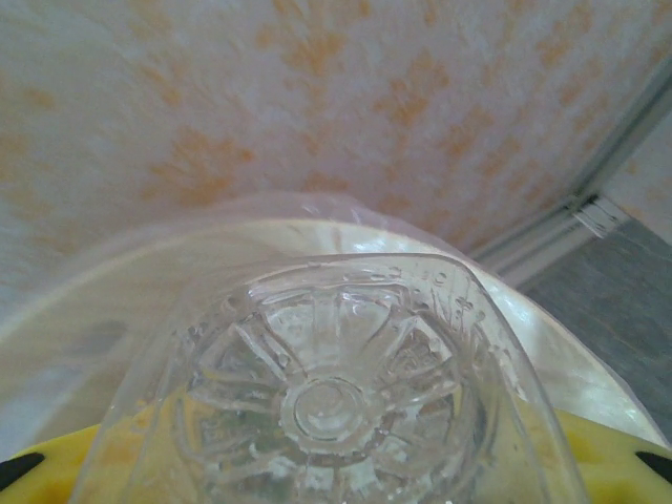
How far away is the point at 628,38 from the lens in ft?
1.191

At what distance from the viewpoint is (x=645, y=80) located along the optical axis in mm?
464

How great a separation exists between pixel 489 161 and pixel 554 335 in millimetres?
280

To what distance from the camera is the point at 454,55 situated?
25.1cm

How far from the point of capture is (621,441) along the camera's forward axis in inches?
2.51

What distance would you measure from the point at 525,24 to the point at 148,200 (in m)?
0.258

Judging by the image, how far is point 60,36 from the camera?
0.135m

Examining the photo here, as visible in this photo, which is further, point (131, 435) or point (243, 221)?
point (243, 221)

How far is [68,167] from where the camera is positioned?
170mm

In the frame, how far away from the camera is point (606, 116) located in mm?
483

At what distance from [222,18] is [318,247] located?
0.325 feet

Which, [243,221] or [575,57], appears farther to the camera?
[575,57]

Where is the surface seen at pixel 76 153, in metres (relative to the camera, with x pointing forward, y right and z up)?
(0.167, -0.104, 0.041)

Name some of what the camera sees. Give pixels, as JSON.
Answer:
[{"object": "clear bottle", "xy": [336, 410]}]

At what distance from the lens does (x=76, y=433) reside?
73 millimetres

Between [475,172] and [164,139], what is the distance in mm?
305

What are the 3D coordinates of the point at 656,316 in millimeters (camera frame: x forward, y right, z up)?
(492, 392, -77)

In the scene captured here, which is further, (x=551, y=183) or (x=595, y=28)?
(x=551, y=183)
